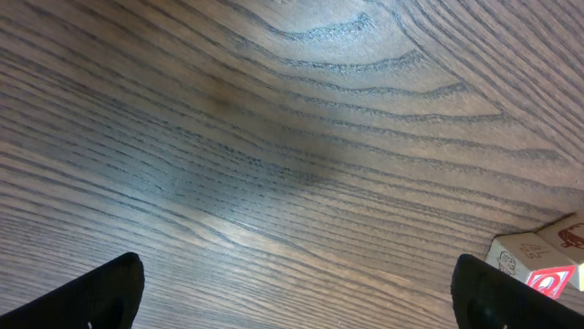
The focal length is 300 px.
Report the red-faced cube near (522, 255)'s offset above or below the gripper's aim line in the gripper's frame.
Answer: down 5.9 centimeters
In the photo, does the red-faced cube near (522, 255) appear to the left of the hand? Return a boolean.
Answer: false
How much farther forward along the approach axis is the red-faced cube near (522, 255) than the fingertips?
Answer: about 6.9 centimeters
